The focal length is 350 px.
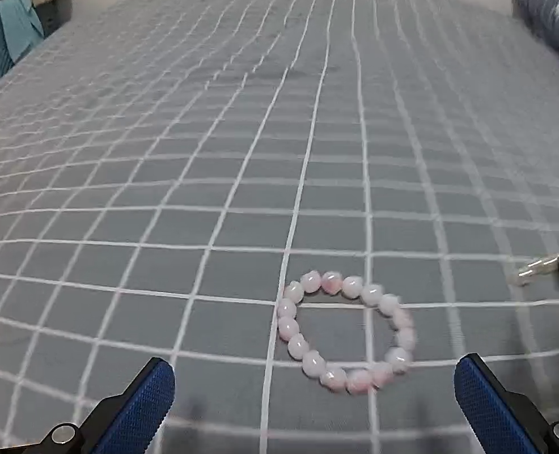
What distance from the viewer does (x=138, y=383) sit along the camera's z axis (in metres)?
0.09

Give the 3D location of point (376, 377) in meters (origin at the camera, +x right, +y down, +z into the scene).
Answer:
(0.045, 0.070, 0.148)

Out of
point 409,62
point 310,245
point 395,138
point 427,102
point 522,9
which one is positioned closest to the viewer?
point 310,245

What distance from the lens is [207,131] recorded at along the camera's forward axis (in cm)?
34.1

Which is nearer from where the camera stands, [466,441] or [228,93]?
[466,441]

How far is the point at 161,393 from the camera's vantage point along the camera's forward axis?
10.1 centimetres

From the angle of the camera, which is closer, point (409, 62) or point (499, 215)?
point (499, 215)

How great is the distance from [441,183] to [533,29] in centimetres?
89.7

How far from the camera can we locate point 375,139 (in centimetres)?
31.9

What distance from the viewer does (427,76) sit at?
465mm

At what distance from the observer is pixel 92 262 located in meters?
0.22

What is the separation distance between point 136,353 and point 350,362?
0.11 meters

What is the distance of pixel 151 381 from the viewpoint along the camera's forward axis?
9.5cm

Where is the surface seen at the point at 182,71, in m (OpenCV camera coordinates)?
(-0.154, -0.245, 0.493)

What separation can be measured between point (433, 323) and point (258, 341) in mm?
95

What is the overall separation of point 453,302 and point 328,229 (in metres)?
0.09

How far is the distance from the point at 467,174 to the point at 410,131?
83 mm

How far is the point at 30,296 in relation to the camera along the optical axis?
195mm

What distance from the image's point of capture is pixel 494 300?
18.0 cm

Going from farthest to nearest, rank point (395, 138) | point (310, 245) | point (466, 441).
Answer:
point (395, 138)
point (310, 245)
point (466, 441)

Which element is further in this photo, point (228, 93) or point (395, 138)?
point (228, 93)

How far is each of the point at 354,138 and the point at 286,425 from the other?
26.0 centimetres

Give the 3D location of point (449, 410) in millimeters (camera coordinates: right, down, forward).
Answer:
(80, 87, 136)
